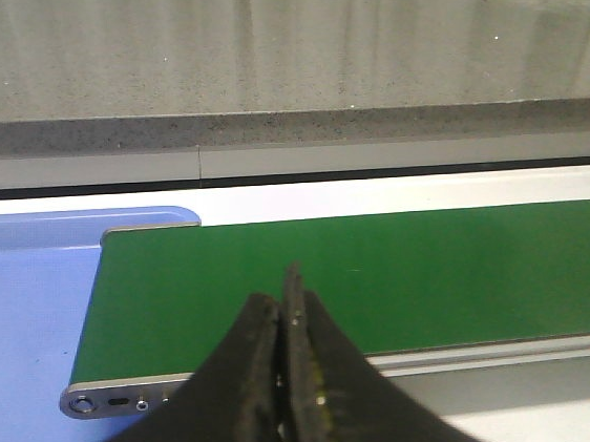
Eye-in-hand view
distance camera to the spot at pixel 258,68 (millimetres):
679
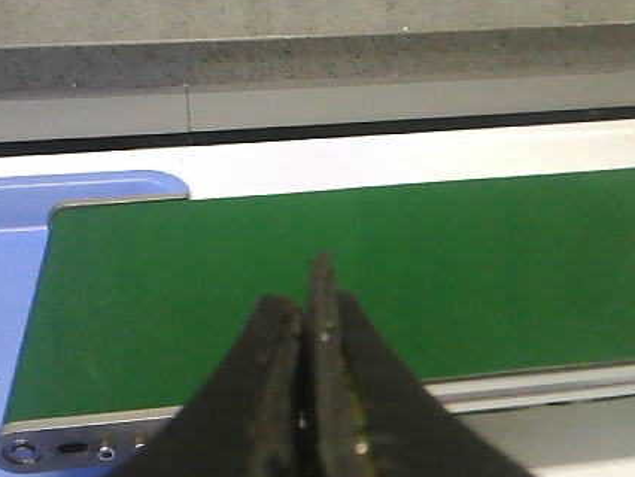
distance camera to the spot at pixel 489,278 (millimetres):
384
